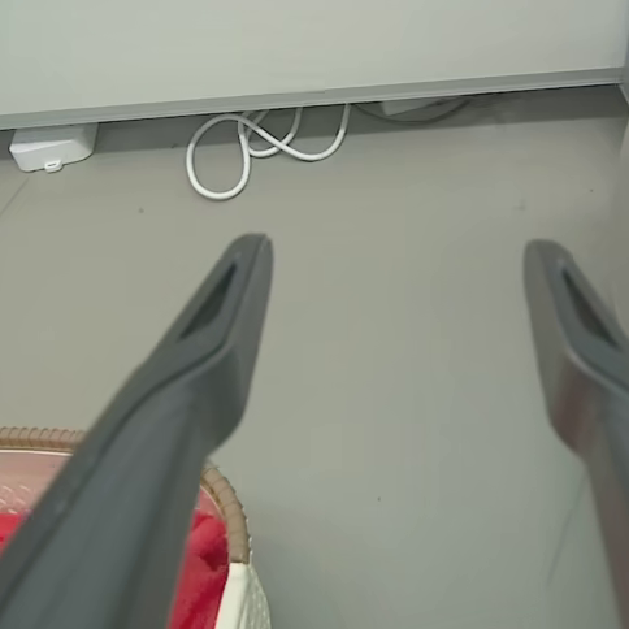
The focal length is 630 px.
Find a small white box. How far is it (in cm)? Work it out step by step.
Position in the image: (47, 148)
Opposite edges: (11, 152), (92, 146)
Size in pixels = √((92 - 11)² + (152 - 146)²) = 81 px
Actual size ≈ 10.0 cm
Distance from the camera = focal length × actual size / size in pixels = 630 × 10.0 / 81 = 77.8 cm
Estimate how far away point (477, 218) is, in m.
0.669
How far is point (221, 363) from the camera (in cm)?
8.1
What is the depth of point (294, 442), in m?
0.512
